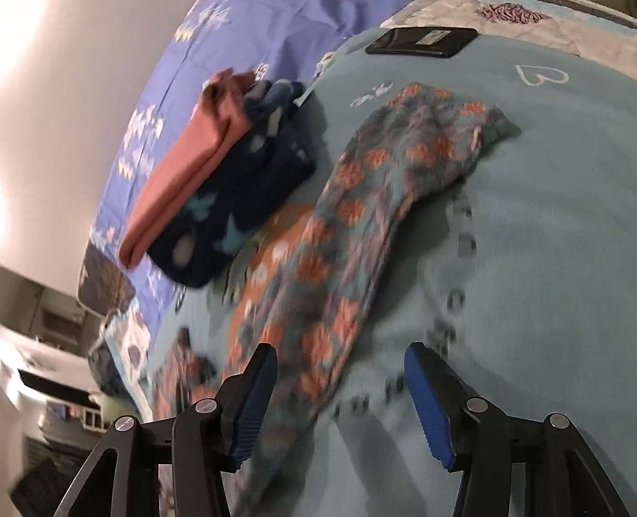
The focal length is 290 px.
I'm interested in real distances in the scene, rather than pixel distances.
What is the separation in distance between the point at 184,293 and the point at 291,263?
1.136 feet

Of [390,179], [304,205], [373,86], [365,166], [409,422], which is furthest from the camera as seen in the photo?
[373,86]

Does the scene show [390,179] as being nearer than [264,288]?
Yes

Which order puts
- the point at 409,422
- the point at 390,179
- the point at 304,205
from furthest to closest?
the point at 304,205
the point at 390,179
the point at 409,422

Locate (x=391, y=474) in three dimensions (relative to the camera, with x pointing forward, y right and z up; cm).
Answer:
(9.1, 2.7, -8.5)

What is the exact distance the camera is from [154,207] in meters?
0.227

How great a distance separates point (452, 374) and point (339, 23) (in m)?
0.717

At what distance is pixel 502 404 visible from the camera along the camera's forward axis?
7.8 cm

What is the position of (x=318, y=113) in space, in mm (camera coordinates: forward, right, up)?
(306, -3, 164)

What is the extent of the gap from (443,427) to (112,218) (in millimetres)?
1447

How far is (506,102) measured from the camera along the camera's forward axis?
14.6cm

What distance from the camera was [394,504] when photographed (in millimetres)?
82

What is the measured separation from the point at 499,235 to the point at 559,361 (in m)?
0.059

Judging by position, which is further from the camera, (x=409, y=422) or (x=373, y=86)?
(x=373, y=86)

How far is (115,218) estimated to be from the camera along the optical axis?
43.12 inches

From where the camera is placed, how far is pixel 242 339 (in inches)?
7.93

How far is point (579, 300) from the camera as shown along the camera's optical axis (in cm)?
7.3

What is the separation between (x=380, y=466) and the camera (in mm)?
96

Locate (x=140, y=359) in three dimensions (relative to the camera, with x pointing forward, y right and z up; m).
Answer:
(1.041, -0.774, -0.415)

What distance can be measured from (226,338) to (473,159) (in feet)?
0.779

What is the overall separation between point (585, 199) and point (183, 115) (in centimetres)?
100.0

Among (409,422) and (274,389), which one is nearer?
(409,422)

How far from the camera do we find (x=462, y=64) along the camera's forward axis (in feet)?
0.667
